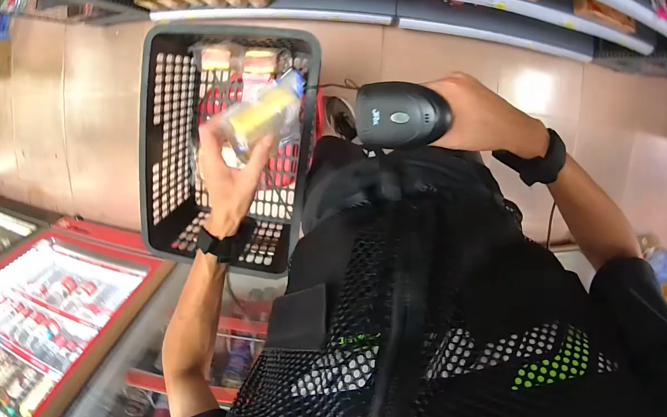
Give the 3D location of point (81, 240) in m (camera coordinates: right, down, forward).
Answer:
(-1.152, 0.203, 1.281)

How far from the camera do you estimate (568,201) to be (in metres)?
0.30

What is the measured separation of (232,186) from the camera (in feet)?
1.25

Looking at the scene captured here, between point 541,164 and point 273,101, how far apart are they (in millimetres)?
284

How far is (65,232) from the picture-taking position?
1.29 metres

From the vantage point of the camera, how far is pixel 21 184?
56.02 inches

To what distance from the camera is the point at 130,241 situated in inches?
53.74

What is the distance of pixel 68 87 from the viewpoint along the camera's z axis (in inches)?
48.77

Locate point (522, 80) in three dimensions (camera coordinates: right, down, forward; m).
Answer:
(0.882, -0.545, 1.323)

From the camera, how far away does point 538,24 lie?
1052mm

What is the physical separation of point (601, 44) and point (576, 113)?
383 millimetres

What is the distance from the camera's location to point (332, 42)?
119.6cm

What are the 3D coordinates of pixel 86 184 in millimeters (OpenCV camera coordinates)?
(-1238, -63, 1401)

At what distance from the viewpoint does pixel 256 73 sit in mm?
722
